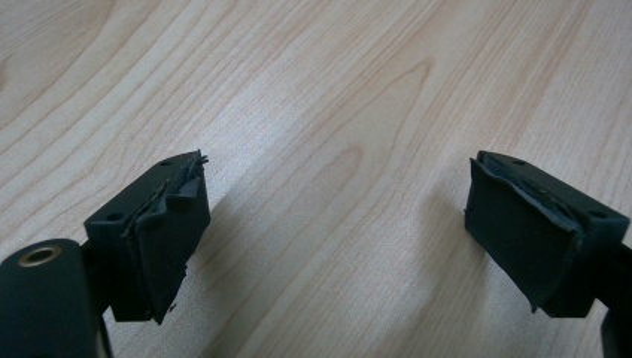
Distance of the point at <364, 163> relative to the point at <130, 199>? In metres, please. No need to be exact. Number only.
0.07
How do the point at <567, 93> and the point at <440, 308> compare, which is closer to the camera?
point at <440, 308>
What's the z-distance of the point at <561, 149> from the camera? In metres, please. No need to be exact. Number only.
0.11
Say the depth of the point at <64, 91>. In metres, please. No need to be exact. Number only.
0.12
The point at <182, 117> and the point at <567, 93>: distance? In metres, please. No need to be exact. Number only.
0.14
